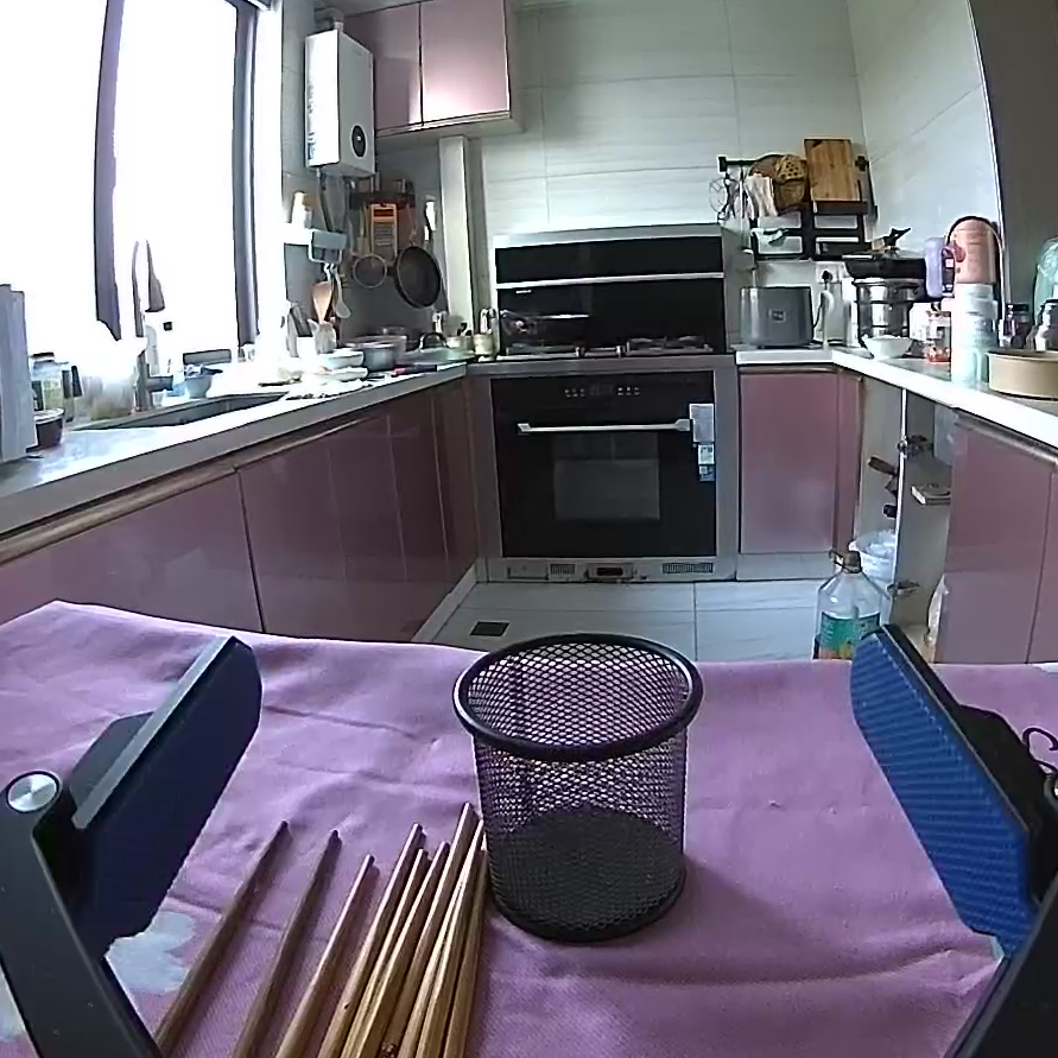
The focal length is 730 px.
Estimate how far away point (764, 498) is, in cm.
233.0
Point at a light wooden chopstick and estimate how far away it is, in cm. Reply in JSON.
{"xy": [181, 1012], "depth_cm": 17.1}
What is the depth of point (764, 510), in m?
2.338
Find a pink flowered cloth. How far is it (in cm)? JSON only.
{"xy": [815, 975], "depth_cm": 19.0}
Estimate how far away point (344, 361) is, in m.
2.080
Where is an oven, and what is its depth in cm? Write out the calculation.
Location: (616, 460)
Edge pixels: (494, 470), (736, 467)
Size in the image = sqrt((736 - 494)^2 + (470 - 467)^2) = 242 px
True size ≈ 80.2 cm
Depth = focal length * true size / size in the image = 730 * 80.2 / 242 = 241.9 cm
